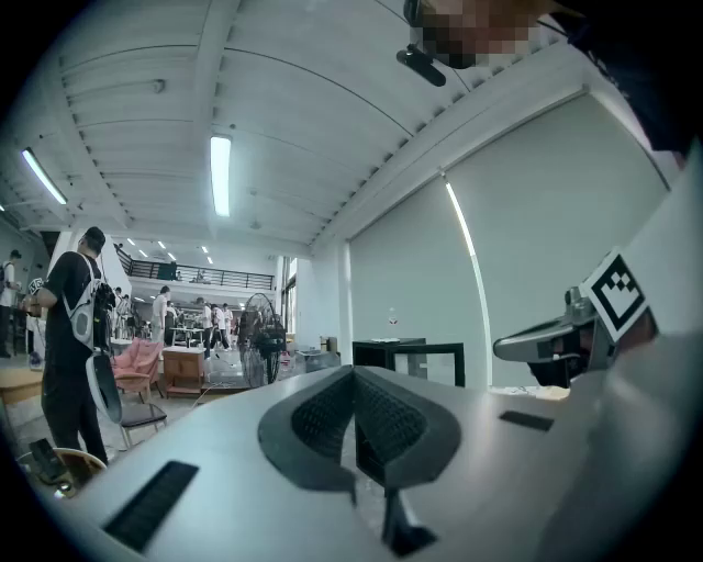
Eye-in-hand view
Compute the depth of the point at <277, 136> in camera coordinates. Answer in a sentence.
Answer: Looking through the camera, the point at <277, 136> is about 128 cm away.
From the point at <445, 173>, how far is the point at <324, 132>? Answer in a sentence.
Answer: The segment joining the point at <445, 173> and the point at <324, 132> has a length of 129 cm.
Give me the depth of the point at <381, 256>. Answer in a sentence.
Answer: Relative to the camera, the point at <381, 256> sits at a depth of 209 cm.
Give me the depth of the point at <324, 132>. Answer in a sentence.
Answer: The z-distance from the camera to the point at <324, 132> is 131 cm.
